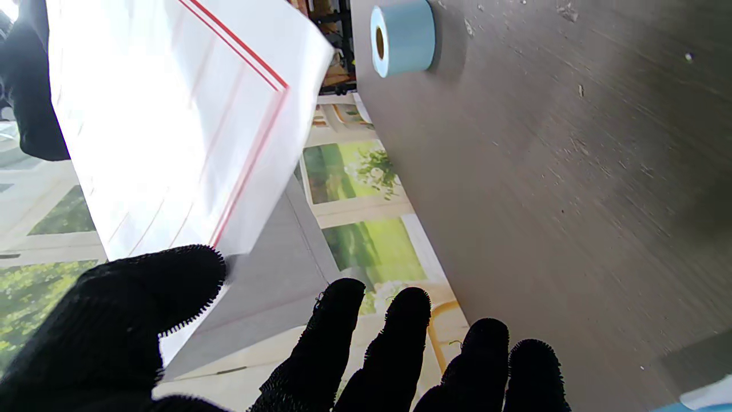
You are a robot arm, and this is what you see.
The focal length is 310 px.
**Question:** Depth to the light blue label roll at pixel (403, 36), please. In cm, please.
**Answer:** 38.8

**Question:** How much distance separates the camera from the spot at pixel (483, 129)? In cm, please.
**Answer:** 33.0

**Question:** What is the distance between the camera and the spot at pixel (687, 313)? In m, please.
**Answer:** 0.167

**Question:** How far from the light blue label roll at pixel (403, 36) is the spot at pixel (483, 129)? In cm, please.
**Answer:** 16.3

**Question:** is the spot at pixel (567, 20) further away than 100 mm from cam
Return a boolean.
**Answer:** true

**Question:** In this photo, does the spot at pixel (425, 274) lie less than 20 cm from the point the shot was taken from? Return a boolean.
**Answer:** false

